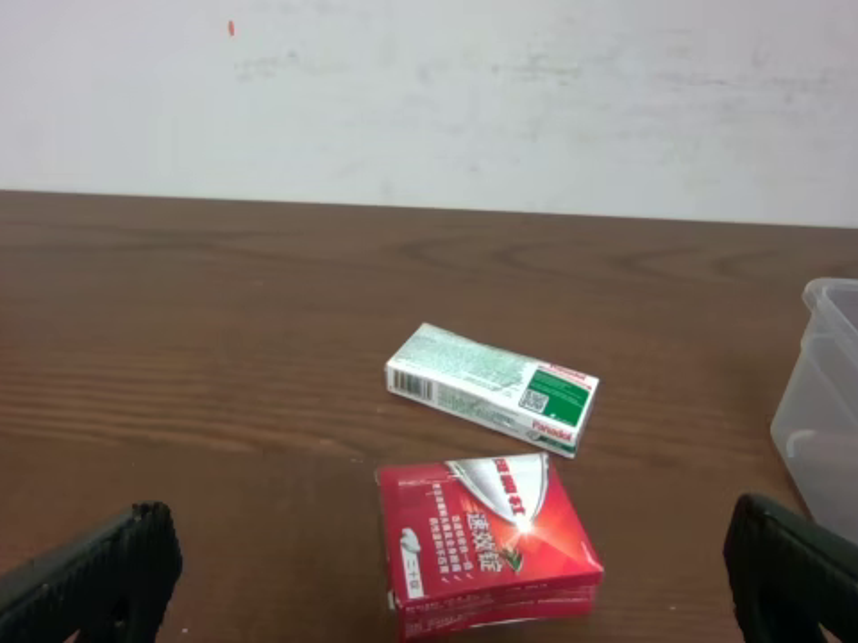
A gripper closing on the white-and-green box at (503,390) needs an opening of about 4.6 cm.
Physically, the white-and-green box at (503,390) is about 11.7 cm in length.
